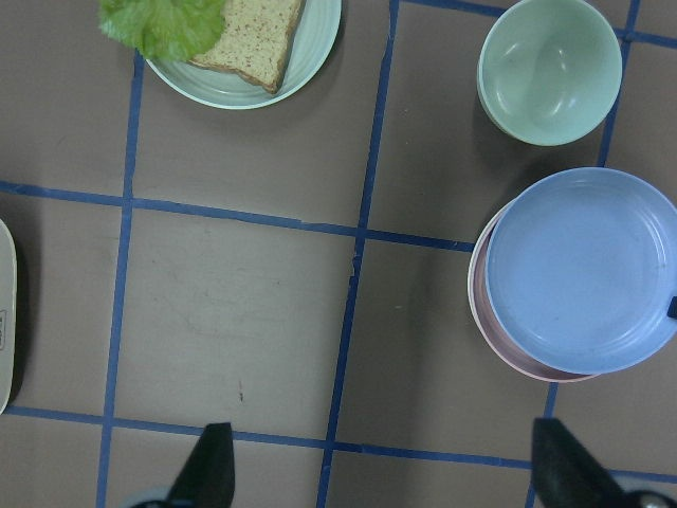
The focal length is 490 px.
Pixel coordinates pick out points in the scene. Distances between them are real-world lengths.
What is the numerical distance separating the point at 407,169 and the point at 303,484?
0.37 m

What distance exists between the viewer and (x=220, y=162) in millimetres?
505

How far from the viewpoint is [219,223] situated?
512mm

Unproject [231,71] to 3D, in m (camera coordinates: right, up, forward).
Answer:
(-0.107, 0.179, 0.477)

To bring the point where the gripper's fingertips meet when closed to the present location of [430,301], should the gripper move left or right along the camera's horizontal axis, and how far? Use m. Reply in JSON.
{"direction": "right", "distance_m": 0.084}

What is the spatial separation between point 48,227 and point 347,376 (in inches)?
13.80

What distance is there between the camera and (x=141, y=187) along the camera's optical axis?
1.653 ft

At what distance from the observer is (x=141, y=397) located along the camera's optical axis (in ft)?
1.75

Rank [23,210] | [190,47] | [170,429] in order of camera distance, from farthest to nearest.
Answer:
[170,429], [23,210], [190,47]

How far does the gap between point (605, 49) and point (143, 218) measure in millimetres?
482

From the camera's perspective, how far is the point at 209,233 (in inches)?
20.19

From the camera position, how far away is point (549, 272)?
53.0 centimetres

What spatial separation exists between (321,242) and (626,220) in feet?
1.05

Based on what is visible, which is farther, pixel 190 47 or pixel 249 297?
pixel 249 297

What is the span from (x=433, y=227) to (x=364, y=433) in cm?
24.2

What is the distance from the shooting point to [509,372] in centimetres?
54.9

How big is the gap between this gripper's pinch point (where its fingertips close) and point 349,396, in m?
0.40

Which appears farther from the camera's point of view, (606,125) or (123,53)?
(606,125)

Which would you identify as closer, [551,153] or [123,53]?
[123,53]

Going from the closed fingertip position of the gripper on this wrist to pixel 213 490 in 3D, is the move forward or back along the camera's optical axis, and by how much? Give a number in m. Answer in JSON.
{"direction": "back", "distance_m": 0.035}

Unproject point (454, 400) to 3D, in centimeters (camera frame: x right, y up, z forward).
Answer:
(12.7, -16.2, 55.0)

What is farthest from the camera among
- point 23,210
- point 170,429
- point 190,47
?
point 170,429

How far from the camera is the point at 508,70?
498 millimetres

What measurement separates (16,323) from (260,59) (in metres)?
0.37

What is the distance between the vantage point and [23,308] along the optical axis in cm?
51.4

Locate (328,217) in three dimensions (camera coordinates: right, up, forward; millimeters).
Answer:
(-14, 41, 517)

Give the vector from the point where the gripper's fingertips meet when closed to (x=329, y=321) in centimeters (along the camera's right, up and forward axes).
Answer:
(-2.5, -1.3, 37.1)
